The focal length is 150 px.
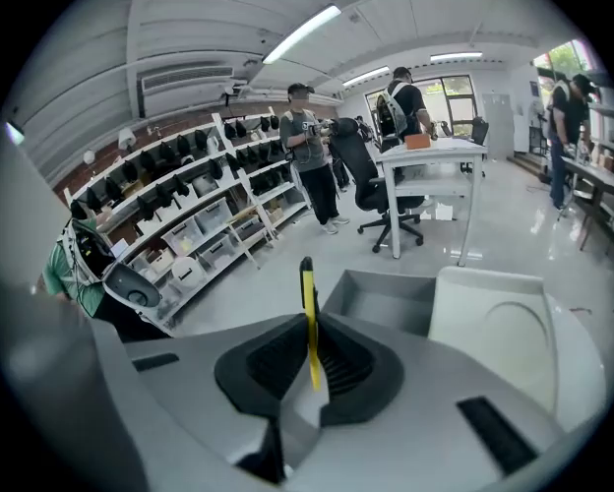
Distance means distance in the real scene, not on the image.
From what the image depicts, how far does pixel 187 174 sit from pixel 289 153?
1.316 metres

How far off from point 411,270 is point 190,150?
2570 mm

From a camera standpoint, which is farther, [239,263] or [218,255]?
[239,263]

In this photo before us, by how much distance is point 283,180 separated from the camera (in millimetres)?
2475

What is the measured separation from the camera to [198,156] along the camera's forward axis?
1.515m

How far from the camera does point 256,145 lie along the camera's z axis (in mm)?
1926

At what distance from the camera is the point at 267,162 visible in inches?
86.21

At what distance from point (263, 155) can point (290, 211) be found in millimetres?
1060

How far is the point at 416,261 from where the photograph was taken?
99.0cm

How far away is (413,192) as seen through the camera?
73.9 centimetres

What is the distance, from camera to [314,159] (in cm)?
142.6

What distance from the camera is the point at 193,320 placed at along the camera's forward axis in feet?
4.485

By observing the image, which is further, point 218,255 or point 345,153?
point 218,255

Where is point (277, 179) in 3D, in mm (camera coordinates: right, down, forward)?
(-483, -1090, 2285)

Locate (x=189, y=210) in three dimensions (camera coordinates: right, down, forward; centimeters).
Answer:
(-140.4, -41.8, 148.0)

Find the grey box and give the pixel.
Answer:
[384,304]

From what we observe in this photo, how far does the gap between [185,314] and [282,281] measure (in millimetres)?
1394

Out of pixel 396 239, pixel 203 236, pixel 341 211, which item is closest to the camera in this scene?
pixel 396 239
